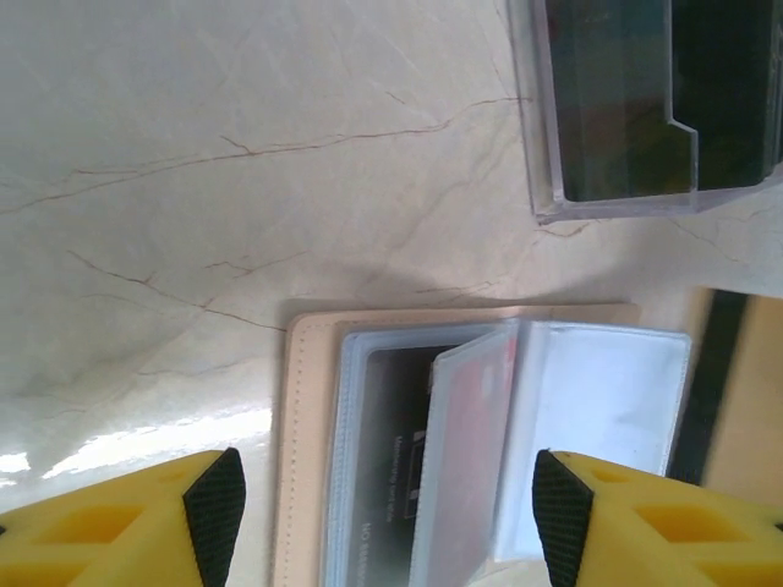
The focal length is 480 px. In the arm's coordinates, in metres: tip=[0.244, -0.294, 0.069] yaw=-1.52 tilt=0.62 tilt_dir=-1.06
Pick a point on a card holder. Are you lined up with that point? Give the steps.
Card holder: at (300, 454)
Going straight down, the gripper lands at: (289, 391)
Offset right in the picture: about 0.002 m
Offset up in the picture: about -0.020 m
Picture right, in the arm's axes = (cos(yaw), sin(yaw)) = (cos(-1.52), sin(-1.52)) = (0.051, -0.999)
Picture up, in the arm's axes = (-sin(yaw), cos(yaw)) = (0.999, 0.051)
Move = offset right * picture right + offset up * picture up = 0.002 * (0.051, -0.999) + (-0.020) * (0.999, 0.051) = (-0.020, -0.003) m
New position = tip + move = (0.244, -0.294) + (-0.020, -0.003) = (0.224, -0.297) m
Length of the move = sqrt((-0.020)^2 + (-0.003)^2) = 0.02022 m
Lined up (within 0.02 m)? 0.02022 >= 0.02, so no
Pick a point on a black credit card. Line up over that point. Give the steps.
Black credit card: at (389, 442)
Going straight down, the gripper lands at: (289, 391)
Offset right in the picture: about 0.028 m
Offset up in the picture: about -0.019 m
Picture right, in the arm's axes = (cos(yaw), sin(yaw)) = (cos(-1.52), sin(-1.52)) = (0.051, -0.999)
Picture up, in the arm's axes = (-sin(yaw), cos(yaw)) = (0.999, 0.051)
Move = offset right * picture right + offset up * picture up = 0.028 * (0.051, -0.999) + (-0.019) * (0.999, 0.051) = (-0.018, -0.029) m
New position = tip + move = (0.244, -0.294) + (-0.018, -0.029) = (0.226, -0.323) m
Length of the move = sqrt((-0.018)^2 + (-0.029)^2) = 0.034 m
Already lined up (within 0.02 m)? 0.034 >= 0.02, so no
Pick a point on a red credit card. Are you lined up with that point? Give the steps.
Red credit card: at (476, 446)
Going straight down, the gripper lands at: (289, 391)
Offset right in the picture: about 0.062 m
Offset up in the picture: about -0.030 m
Picture right, in the arm's axes = (cos(yaw), sin(yaw)) = (cos(-1.52), sin(-1.52)) = (0.051, -0.999)
Picture up, in the arm's axes = (-sin(yaw), cos(yaw)) = (0.999, 0.051)
Move = offset right * picture right + offset up * picture up = 0.062 * (0.051, -0.999) + (-0.030) * (0.999, 0.051) = (-0.027, -0.063) m
New position = tip + move = (0.244, -0.294) + (-0.027, -0.063) = (0.217, -0.357) m
Length of the move = sqrt((-0.027)^2 + (-0.063)^2) = 0.069 m
Lined up (within 0.02 m)? 0.069 >= 0.02, so no
